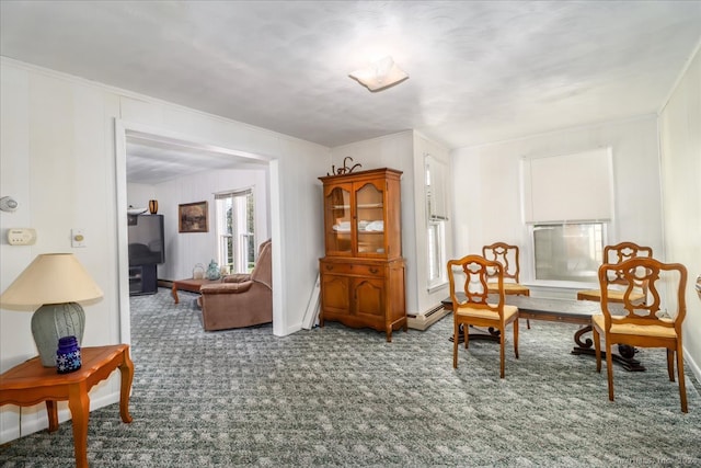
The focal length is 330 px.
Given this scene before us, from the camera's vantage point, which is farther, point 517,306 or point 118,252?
point 517,306

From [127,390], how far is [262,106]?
2501mm

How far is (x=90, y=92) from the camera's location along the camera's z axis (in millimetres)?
2494

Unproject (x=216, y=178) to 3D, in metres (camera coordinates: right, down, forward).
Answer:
(-2.71, -1.13, 6.70)

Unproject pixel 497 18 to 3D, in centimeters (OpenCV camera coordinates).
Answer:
(83, -122, 188)

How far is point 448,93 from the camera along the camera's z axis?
295 cm

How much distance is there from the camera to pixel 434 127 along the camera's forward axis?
3.97 metres

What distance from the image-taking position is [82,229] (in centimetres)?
243

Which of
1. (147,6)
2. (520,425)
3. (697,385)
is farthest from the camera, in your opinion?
(697,385)

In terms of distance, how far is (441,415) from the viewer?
221 cm

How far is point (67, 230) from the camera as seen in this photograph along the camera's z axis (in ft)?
7.74

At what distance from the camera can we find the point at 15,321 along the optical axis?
214 centimetres

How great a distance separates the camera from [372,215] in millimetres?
3984

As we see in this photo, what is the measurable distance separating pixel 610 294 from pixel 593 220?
1134mm

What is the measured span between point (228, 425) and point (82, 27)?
2.52 m

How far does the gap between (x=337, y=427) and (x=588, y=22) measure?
9.48 ft

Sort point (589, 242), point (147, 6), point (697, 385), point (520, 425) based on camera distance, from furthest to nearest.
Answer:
point (589, 242) > point (697, 385) > point (520, 425) > point (147, 6)

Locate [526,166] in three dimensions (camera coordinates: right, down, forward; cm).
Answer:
(239, -92, 450)

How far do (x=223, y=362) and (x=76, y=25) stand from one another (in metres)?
2.78

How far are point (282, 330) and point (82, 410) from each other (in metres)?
2.30

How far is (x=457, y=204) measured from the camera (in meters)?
5.08

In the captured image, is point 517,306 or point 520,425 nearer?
point 520,425
